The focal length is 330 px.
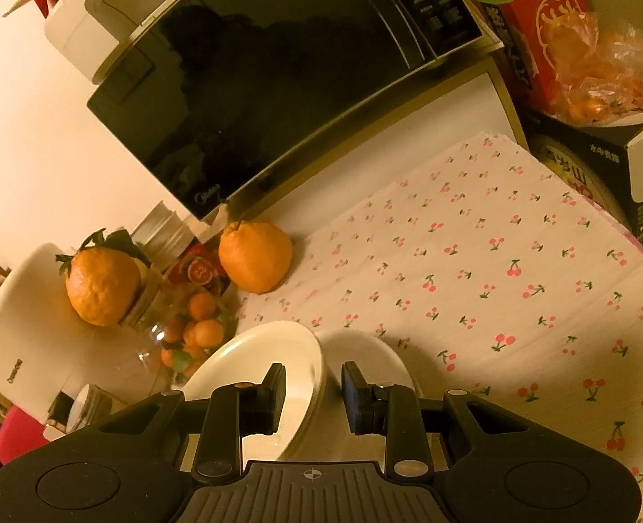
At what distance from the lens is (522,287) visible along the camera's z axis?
0.217 metres

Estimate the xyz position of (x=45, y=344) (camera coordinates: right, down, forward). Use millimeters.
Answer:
(-345, 95, 305)

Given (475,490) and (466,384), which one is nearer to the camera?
(475,490)

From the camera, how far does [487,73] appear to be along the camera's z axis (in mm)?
369

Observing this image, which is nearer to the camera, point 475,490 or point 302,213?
point 475,490

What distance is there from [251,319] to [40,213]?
1.767 feet

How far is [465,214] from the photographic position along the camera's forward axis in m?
0.311

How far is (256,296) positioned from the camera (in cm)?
44.5

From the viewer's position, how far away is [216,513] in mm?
40

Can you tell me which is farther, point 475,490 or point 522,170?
point 522,170

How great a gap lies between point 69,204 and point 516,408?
727 mm

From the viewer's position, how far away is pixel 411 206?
0.379 meters

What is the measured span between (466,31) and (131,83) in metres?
0.398

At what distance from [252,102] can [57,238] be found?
1.759 feet

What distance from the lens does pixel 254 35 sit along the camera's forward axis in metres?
0.297

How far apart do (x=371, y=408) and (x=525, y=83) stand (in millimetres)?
673

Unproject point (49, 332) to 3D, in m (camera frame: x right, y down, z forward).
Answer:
(-0.342, 0.081, 0.311)

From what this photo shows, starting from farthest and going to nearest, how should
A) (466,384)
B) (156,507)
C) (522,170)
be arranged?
1. (522,170)
2. (466,384)
3. (156,507)

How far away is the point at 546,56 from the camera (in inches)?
15.56

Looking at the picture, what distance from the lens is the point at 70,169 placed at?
472 millimetres

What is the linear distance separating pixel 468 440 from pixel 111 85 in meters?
0.460

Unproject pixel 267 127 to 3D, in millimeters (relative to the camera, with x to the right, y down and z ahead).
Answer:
(-61, -156, 365)

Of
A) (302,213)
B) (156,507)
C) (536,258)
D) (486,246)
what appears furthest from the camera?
(302,213)
